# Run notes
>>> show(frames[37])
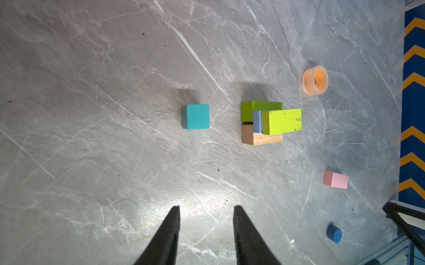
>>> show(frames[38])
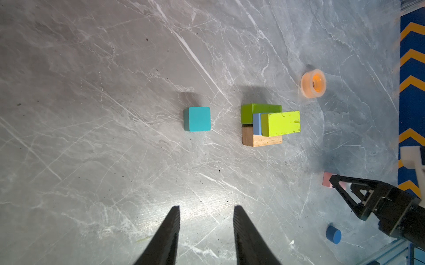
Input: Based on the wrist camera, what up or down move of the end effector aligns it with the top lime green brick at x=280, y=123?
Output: up: 3 millimeters
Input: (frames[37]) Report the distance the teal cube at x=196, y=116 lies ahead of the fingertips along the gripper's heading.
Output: 113 millimeters
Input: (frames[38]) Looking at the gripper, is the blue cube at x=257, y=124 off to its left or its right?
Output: right
